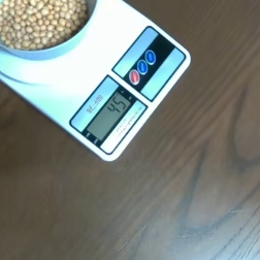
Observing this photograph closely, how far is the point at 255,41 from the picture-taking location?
408 mm

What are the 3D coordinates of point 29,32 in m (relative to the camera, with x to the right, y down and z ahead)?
(-0.099, -0.096, 0.330)

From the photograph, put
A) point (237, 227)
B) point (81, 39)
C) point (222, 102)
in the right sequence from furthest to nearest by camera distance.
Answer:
point (222, 102), point (237, 227), point (81, 39)

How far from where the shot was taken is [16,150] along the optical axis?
357mm

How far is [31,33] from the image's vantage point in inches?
12.98

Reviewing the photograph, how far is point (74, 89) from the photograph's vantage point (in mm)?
352

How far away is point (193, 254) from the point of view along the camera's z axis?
0.347 meters

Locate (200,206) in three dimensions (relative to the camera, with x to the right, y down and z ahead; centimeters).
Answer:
(7.5, 8.3, 35.9)

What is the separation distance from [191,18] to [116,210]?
0.791 feet

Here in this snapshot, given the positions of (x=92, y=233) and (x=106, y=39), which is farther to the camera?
(x=106, y=39)

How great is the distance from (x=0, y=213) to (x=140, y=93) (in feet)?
0.639

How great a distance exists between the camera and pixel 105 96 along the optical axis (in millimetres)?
356

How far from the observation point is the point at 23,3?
13.46 inches

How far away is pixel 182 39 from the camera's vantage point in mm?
401

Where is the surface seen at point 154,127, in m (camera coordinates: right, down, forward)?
(0.026, -0.002, 0.374)

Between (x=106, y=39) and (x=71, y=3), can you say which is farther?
(x=106, y=39)

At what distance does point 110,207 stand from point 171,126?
112 millimetres

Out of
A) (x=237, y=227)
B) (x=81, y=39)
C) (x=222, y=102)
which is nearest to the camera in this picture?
(x=81, y=39)

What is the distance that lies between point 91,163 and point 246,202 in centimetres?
17.3

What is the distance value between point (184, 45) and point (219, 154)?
13.2 centimetres

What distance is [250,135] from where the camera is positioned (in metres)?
0.381

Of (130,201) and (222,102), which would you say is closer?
(130,201)

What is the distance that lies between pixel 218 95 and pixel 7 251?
11.21 inches
